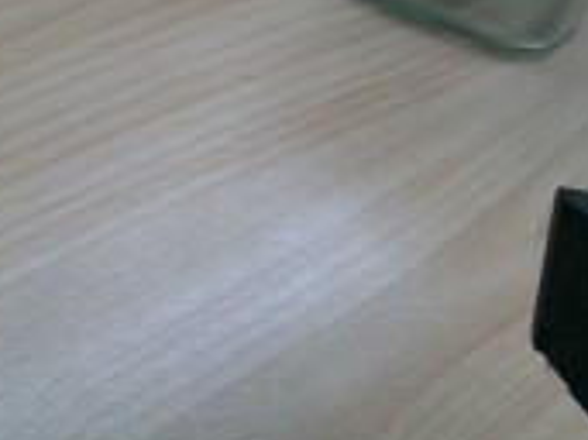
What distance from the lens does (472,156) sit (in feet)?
0.61

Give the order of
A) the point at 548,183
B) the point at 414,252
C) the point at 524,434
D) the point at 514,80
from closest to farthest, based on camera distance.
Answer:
the point at 524,434, the point at 414,252, the point at 548,183, the point at 514,80

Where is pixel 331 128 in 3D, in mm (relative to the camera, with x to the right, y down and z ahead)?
(8, -22, 184)

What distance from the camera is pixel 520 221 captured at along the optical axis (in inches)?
6.91

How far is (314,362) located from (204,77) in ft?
0.27

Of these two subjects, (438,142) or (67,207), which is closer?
(67,207)

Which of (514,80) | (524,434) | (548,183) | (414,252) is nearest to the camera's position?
(524,434)

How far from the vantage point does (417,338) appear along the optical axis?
15.1 centimetres

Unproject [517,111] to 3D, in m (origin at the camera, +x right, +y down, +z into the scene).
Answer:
(0.056, -0.028, 0.199)

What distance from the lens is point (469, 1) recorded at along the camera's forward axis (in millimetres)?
214

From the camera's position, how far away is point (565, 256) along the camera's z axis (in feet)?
0.32

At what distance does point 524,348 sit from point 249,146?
2.85 inches

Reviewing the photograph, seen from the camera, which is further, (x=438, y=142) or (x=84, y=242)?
(x=438, y=142)

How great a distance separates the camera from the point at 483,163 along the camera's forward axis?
186 mm

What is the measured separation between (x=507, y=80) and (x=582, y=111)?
0.02 metres

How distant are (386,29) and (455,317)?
0.09 m

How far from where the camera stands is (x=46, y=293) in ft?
0.46

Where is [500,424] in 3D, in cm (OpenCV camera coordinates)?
(3.6, 3.7, 14.3)

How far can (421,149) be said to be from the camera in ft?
0.61

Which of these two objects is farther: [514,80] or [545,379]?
[514,80]

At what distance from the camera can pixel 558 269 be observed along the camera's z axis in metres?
0.10

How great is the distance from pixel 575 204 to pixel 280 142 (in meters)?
0.09

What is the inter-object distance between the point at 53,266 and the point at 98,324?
0.02 metres
